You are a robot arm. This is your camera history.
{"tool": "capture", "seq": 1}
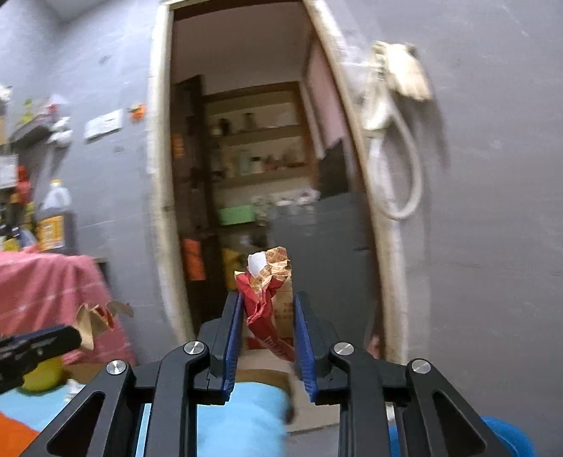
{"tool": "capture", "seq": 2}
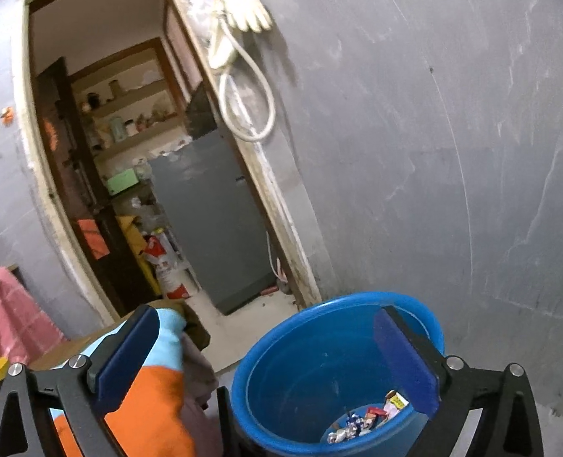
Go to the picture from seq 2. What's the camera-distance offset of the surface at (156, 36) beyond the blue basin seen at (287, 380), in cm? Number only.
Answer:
120
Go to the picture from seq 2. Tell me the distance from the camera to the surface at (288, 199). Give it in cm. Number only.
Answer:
91
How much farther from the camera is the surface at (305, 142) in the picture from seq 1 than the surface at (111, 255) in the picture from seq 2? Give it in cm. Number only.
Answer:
72
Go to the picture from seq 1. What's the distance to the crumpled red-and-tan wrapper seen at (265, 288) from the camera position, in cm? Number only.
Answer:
12
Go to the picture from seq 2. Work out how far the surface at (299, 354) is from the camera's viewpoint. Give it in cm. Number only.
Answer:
39
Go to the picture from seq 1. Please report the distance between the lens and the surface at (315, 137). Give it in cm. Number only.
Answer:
202
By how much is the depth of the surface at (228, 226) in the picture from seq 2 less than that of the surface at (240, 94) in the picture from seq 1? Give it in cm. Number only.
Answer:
82
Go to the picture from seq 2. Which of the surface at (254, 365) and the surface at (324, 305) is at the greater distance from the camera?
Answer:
surface at (324, 305)
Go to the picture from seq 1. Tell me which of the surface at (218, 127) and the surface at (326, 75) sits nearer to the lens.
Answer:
surface at (326, 75)
